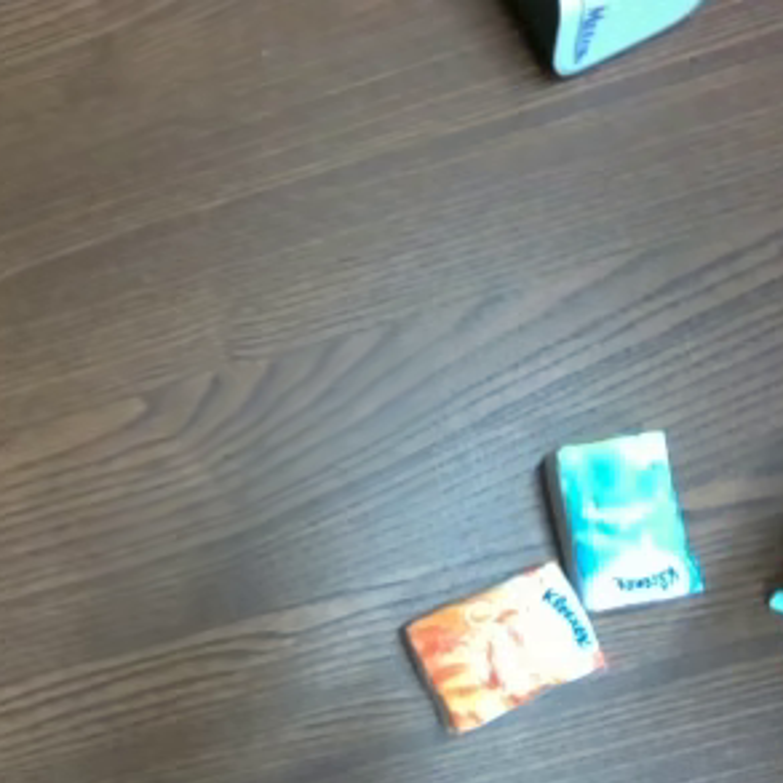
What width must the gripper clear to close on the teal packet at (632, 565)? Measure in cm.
Maybe 5.1 cm.
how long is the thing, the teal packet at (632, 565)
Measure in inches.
About 2.9 in, I think.
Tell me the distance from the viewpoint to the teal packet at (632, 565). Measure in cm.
It's about 37.6 cm away.
